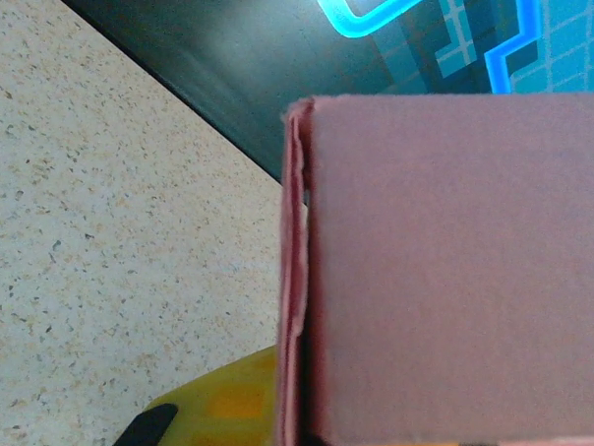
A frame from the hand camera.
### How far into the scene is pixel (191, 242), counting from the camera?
0.270m

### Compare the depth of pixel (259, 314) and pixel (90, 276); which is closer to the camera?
Pixel (90, 276)

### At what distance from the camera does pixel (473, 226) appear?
0.041m

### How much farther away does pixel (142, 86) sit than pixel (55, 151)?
0.092m

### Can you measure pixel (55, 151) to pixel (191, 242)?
0.100m

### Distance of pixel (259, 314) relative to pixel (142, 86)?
0.201m

